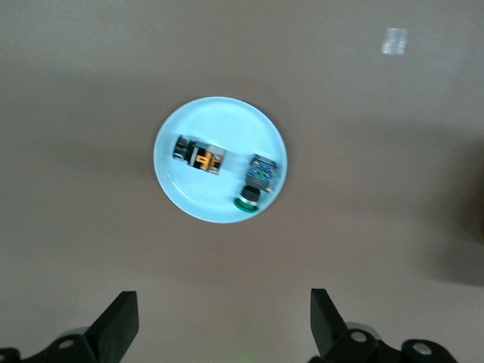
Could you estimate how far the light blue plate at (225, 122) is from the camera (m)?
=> around 0.403 meters
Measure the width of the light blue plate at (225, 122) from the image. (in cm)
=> around 18.6 centimeters
